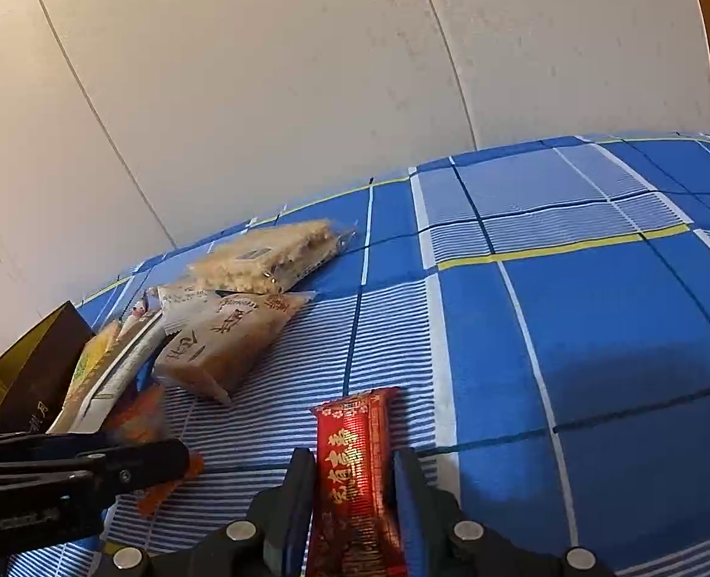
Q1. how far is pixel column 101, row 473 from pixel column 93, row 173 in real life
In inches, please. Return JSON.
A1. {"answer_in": 18.1}

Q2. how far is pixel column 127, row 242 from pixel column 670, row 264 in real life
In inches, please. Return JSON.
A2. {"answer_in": 22.9}

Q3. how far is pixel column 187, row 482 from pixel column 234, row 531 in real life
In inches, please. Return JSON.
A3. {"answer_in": 3.9}

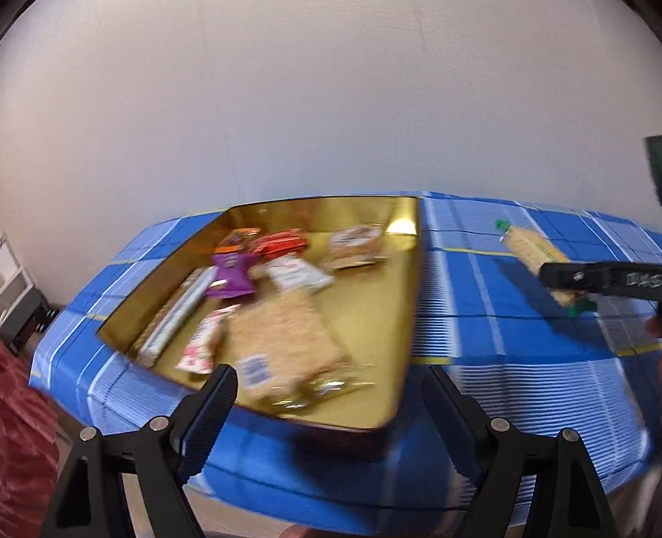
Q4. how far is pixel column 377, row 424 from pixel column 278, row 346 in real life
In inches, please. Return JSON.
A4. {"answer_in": 3.4}

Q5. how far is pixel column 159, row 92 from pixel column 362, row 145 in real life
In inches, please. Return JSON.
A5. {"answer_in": 18.5}

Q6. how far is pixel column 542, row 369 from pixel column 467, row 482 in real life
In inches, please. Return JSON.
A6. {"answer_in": 4.2}

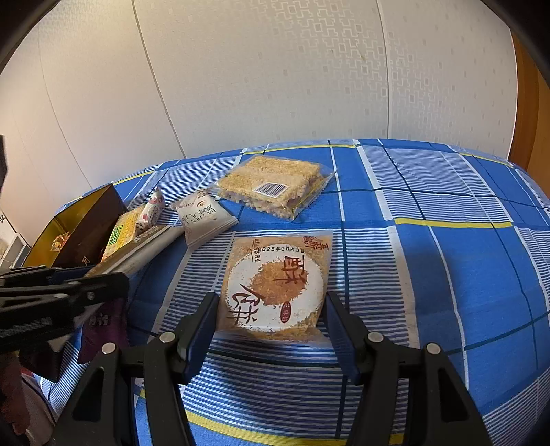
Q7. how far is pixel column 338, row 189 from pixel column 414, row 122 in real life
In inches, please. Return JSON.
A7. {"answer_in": 9.6}

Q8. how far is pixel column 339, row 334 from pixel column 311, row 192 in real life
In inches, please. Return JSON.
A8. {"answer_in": 5.3}

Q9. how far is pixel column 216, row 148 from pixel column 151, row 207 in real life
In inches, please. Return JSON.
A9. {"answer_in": 8.2}

